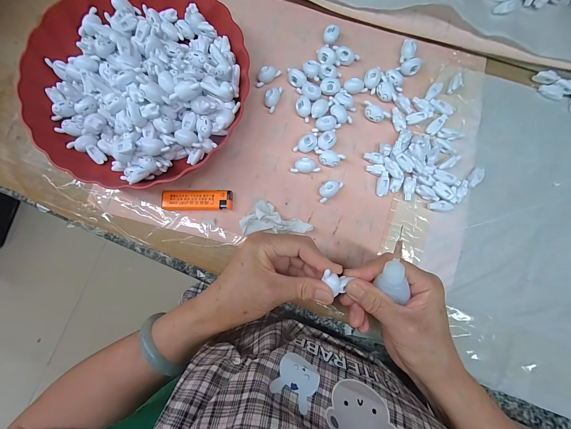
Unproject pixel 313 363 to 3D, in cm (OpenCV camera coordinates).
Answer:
(2.2, 11.9, 20.5)

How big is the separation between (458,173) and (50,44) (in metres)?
0.50

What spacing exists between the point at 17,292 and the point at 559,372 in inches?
81.79

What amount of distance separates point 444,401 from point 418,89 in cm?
33.2

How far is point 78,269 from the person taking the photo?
5.178 feet

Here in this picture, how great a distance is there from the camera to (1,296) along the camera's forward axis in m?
1.28

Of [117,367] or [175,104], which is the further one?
[175,104]

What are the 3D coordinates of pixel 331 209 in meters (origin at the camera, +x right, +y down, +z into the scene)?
(0.055, -0.006, 0.305)

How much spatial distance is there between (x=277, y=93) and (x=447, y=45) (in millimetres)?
230

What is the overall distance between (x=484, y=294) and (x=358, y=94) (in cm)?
27.8

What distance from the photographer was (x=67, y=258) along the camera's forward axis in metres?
1.49

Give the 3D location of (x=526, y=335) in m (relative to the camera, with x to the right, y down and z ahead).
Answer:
(0.271, 0.135, 0.288)

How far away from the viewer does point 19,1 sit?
1.167 feet

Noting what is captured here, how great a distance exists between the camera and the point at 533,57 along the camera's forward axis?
0.31 metres

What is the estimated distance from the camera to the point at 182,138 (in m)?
0.28

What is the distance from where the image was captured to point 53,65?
0.979 feet

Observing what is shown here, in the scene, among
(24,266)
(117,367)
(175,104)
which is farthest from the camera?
(24,266)

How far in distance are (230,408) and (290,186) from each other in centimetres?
21.8

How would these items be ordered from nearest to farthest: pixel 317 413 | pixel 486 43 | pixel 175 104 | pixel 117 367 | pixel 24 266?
pixel 317 413, pixel 117 367, pixel 175 104, pixel 486 43, pixel 24 266

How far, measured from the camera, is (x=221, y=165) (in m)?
0.32

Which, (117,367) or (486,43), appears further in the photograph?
(486,43)

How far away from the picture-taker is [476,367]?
0.927ft

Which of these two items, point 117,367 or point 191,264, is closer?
point 117,367
